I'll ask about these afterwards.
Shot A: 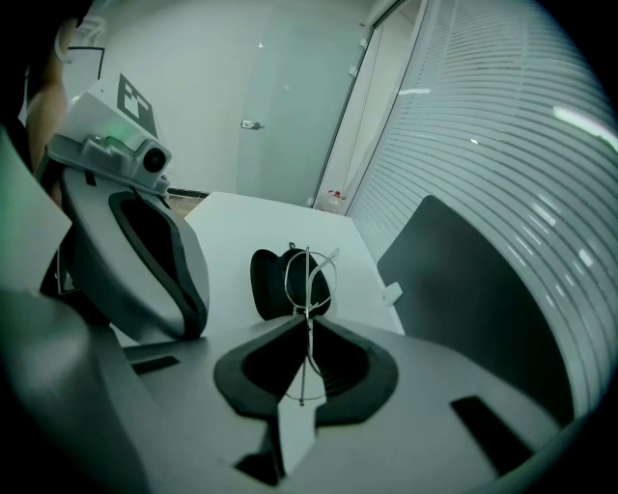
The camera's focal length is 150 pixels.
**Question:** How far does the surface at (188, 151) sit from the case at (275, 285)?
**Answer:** 69.1 in

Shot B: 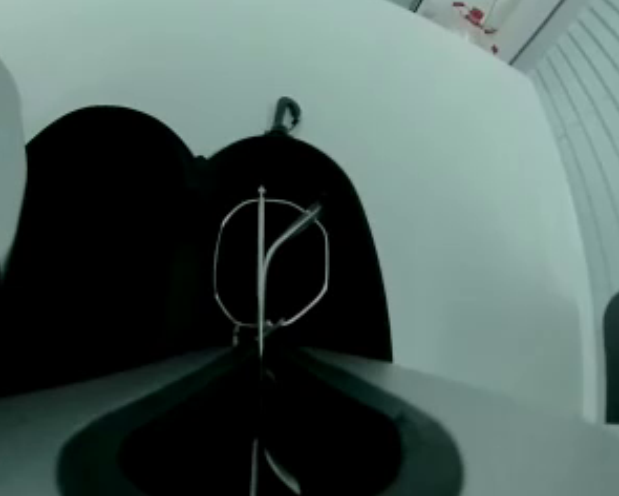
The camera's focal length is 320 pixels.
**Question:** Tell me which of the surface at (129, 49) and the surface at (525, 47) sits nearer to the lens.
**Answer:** the surface at (129, 49)

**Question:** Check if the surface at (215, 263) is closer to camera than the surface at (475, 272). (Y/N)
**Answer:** Y

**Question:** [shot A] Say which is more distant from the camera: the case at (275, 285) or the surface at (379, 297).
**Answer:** the surface at (379, 297)

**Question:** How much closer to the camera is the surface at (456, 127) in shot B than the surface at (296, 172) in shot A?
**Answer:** 41.6 in

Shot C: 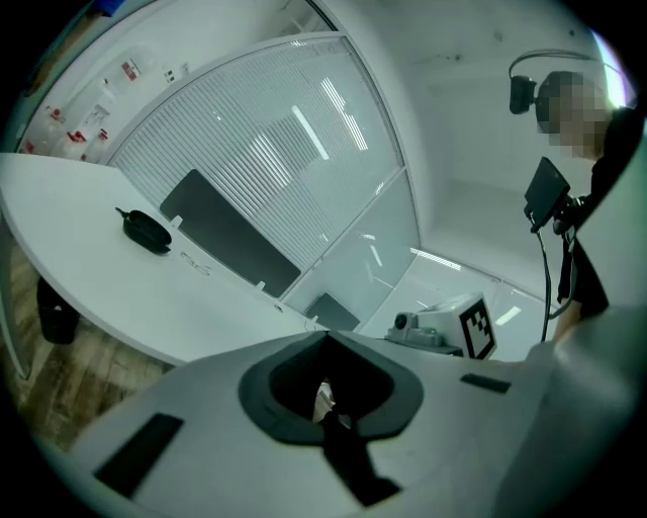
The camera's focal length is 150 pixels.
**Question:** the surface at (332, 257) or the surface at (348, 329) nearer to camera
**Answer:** the surface at (332, 257)

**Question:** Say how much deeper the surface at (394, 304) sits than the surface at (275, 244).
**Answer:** 37.1 in

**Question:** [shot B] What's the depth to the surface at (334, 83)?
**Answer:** 8.0 in

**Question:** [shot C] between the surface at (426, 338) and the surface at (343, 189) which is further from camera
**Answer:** the surface at (343, 189)

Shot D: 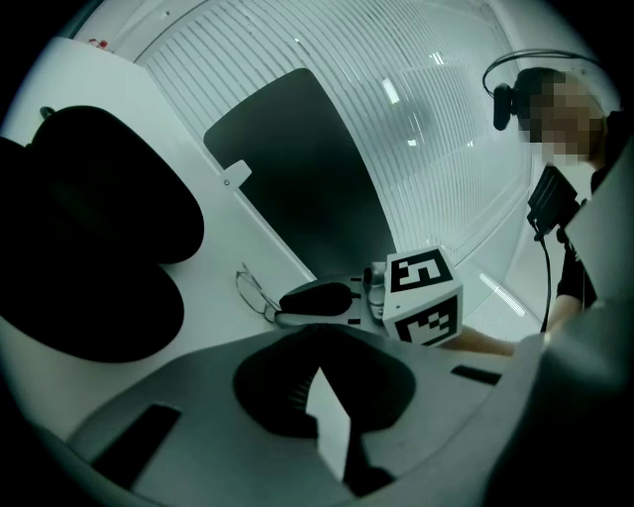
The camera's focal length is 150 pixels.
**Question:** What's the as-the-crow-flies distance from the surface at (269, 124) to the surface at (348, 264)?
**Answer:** 14.0 in

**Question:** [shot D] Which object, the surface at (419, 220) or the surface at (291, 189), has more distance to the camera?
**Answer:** the surface at (419, 220)

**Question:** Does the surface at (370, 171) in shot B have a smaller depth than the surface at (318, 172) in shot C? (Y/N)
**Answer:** Y

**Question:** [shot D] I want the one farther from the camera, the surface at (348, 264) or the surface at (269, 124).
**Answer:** the surface at (348, 264)

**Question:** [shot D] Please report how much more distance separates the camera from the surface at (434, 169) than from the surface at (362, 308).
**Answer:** 7.8 in

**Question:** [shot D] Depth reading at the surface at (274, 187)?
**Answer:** 10.5 in

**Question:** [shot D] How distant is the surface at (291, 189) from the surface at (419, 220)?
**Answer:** 15.9 in

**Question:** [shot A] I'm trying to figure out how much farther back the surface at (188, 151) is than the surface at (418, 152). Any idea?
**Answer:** 30.1 in

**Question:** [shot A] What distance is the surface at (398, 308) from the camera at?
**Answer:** 11.0 in

